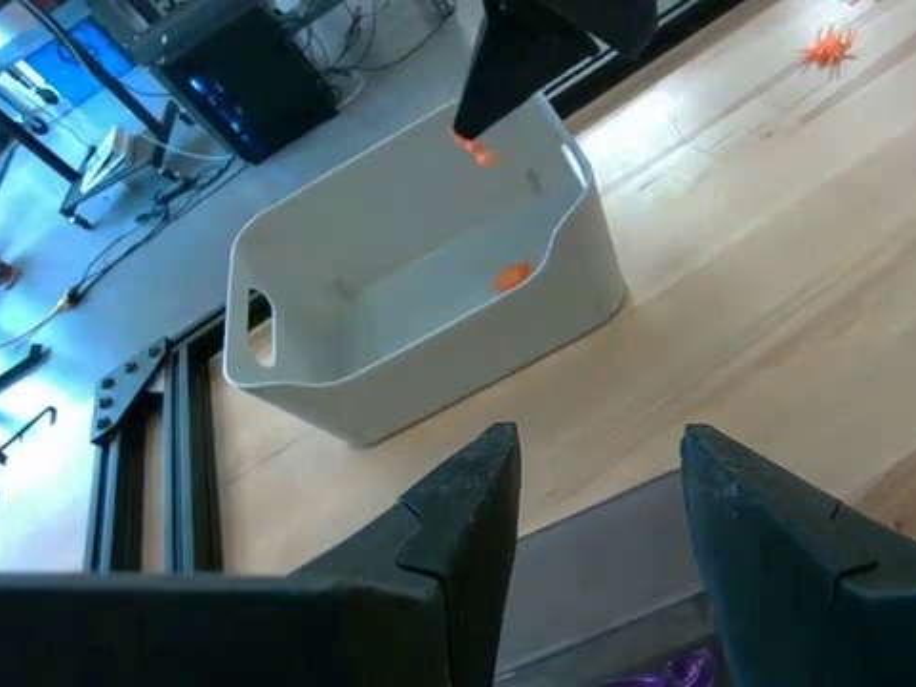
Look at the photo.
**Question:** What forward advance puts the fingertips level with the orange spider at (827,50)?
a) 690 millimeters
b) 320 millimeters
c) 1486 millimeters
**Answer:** b)

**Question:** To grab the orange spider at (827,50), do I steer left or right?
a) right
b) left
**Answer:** a)

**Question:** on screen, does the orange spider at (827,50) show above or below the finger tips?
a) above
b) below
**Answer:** a)

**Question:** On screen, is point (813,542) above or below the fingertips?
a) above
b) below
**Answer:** b)

